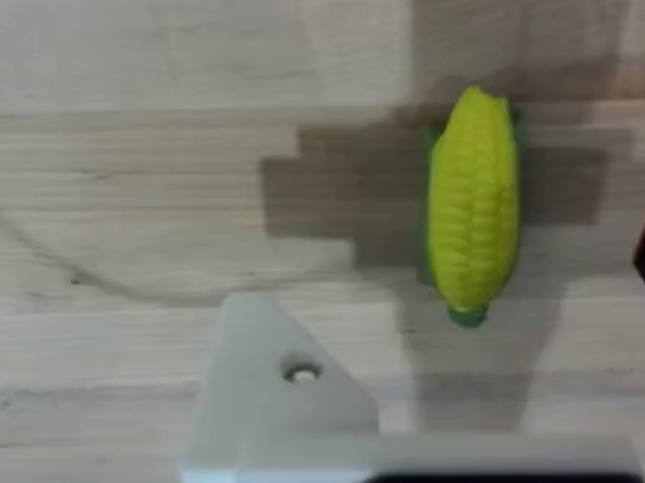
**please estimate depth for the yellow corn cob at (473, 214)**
7.7 in

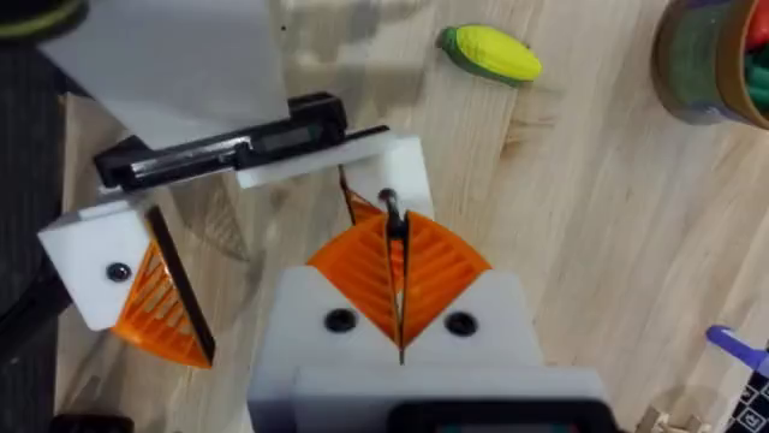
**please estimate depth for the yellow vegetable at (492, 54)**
13.9 in

